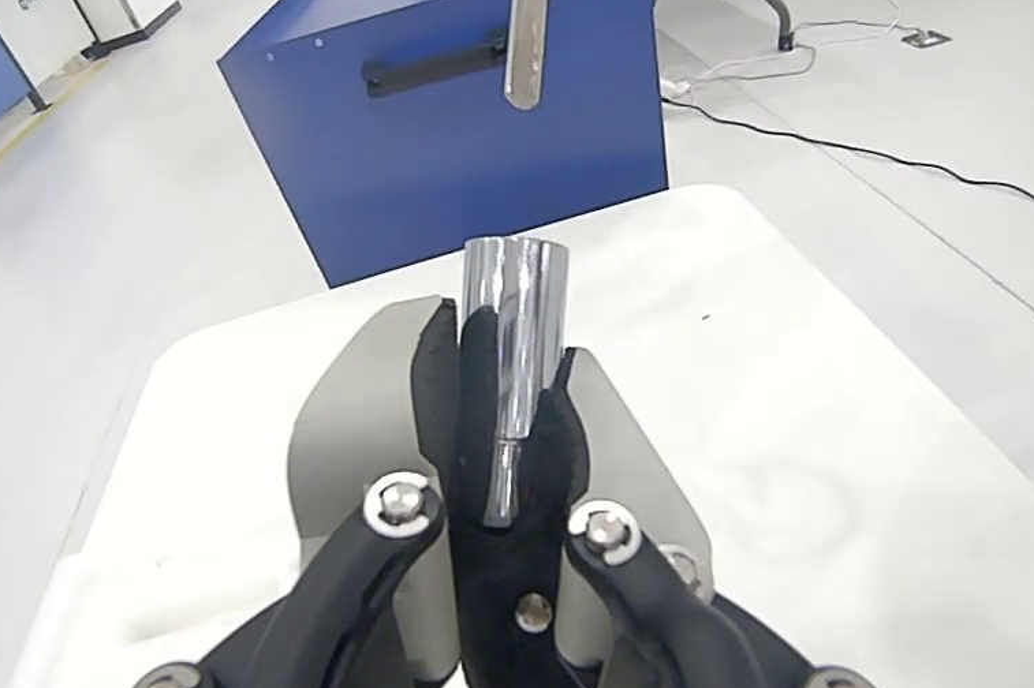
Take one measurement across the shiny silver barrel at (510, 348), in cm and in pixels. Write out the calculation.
Real size ≈ 5.2 cm
Opposite edges: (500, 527), (517, 236)
Apparent size = √((517 − 500)² + (527 − 236)²) = 291 px
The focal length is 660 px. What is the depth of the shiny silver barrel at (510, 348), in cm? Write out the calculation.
Distance = focal length × real size ÷ apparent size = 660 × 5.2 ÷ 291 = 11.8 cm
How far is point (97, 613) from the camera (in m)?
0.386
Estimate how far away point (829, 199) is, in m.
1.655
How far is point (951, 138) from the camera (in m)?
1.730
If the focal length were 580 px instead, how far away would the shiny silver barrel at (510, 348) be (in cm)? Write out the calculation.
Distance = focal length × real size ÷ apparent size = 580 × 5.2 ÷ 291 = 10.4 cm
